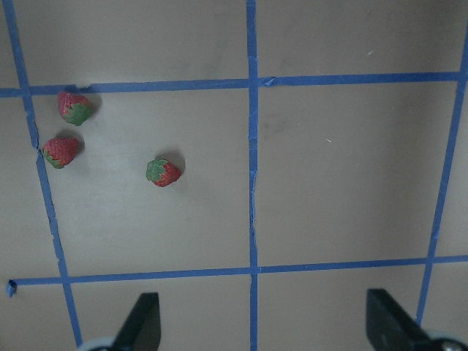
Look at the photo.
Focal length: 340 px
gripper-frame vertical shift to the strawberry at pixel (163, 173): Up 4.0 centimeters.
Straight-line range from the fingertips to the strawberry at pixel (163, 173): 22.9 centimeters.
